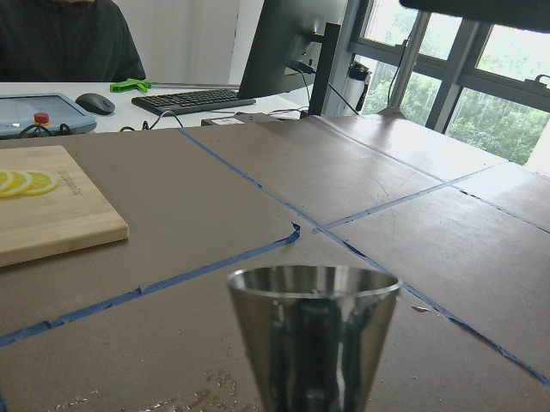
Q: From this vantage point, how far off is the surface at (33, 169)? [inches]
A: That's 19.9 inches.
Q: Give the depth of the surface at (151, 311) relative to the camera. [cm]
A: Somewhere near 36.2 centimeters.
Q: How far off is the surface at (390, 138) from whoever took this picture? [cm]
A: About 104.4 centimeters from the camera.
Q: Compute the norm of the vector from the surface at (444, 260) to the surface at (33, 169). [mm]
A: I get 553 millimeters.
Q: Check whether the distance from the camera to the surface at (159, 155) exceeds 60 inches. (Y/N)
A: N
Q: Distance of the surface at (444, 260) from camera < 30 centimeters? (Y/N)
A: N
